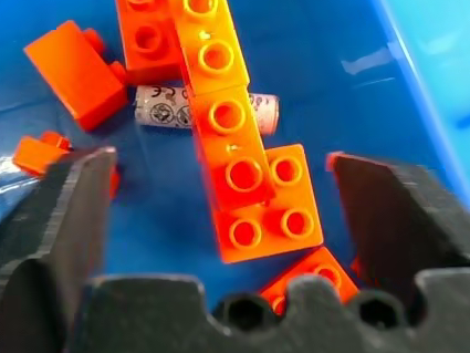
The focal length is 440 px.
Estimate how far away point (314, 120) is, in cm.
15.1
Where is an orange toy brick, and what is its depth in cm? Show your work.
Pixel: (89, 86)
Edges: (52, 30), (113, 113)
Apparent size = sqrt((113 - 52)^2 + (113 - 30)^2) = 103 px
Real size: about 3.3 cm
Distance from the camera = focal length * real size / apparent size = 440 * 3.3 / 103 = 14.1 cm
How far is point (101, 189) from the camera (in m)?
0.10
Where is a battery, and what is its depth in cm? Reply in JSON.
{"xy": [159, 104], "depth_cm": 13.9}
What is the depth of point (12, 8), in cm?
15.8
